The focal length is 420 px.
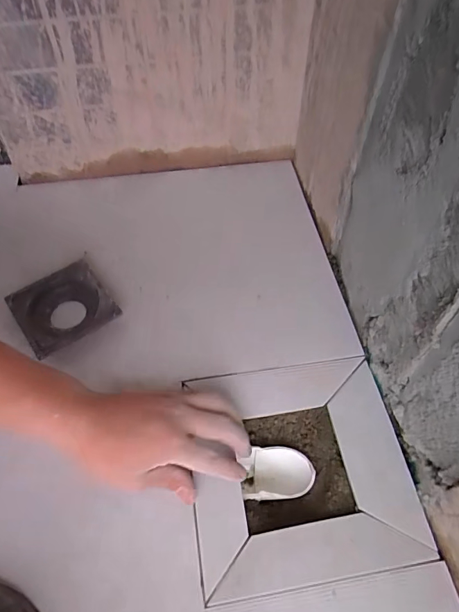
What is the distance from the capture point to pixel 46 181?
60.3 cm

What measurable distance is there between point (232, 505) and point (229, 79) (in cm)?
49.9

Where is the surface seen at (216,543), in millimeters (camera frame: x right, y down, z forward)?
(-11, 204, 357)

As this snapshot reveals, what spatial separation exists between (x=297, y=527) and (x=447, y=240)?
0.886 feet

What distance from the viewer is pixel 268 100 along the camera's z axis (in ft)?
1.861

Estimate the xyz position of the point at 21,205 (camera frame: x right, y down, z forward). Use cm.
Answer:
(-31.1, -15.0, 62.5)

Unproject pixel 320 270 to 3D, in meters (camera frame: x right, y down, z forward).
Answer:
(0.121, -0.047, 0.554)

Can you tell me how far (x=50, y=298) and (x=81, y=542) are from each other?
0.854 ft

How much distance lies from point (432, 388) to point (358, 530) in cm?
14.1

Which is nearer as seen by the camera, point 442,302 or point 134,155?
point 442,302

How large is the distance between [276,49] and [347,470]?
478mm

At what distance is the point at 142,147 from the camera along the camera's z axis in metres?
0.594

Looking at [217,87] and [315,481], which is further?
[217,87]

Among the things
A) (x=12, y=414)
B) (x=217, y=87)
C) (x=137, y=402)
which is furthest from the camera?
(x=217, y=87)

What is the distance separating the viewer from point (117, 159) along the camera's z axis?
602 millimetres

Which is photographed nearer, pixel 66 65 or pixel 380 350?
pixel 380 350

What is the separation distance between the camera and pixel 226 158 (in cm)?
63.5

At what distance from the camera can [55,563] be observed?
355mm

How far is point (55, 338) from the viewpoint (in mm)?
448

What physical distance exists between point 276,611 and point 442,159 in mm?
368

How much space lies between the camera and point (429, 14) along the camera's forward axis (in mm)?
288

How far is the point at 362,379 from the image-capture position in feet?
1.478

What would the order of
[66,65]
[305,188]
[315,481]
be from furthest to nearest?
[305,188], [66,65], [315,481]
